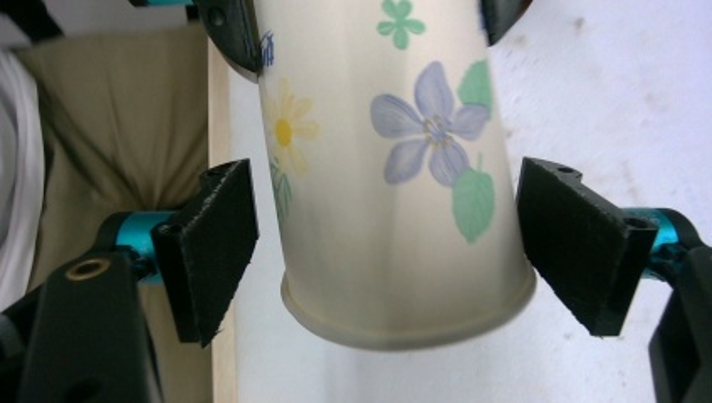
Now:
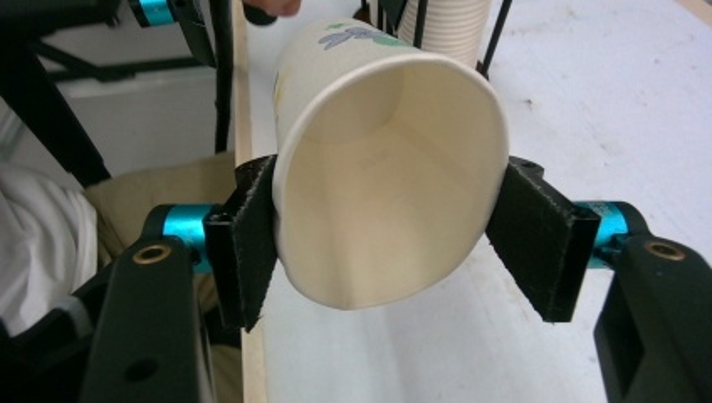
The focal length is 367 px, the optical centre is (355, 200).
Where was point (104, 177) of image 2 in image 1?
[51, 27]
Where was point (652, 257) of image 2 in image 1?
on the gripper
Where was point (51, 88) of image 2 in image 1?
out of view
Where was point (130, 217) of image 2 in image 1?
[82, 96]
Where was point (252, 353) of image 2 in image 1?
hidden
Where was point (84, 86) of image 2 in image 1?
out of view
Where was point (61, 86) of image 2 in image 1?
out of view
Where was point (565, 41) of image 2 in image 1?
out of view
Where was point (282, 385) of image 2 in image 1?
[249, 328]
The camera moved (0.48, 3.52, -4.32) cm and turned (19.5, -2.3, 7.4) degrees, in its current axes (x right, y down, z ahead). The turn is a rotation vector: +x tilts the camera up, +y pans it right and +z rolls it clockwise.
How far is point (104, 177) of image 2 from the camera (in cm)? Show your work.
In image 1: (51, 27)
Lens distortion: small
Corrected for the turn = (51, 27) rotated by (-19.5, 2.3, -7.4) degrees = (86, 200)
Disparity in y = 200 − 177 = 23 px
Pixels from centre = 200 − 200 = 0 px
Depth = (focal length × move down − pixels from centre × move ahead) ÷ disparity = (367 × 3.52 − 0 × (-4.32)) ÷ 23 = (1291.84 − 0) ÷ 23 = 1291.84 ÷ 23 = 56.2 cm
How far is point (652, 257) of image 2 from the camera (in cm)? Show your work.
In image 1: it moves with the camera, so can't triangulate
Depth ≈ 6.5 cm
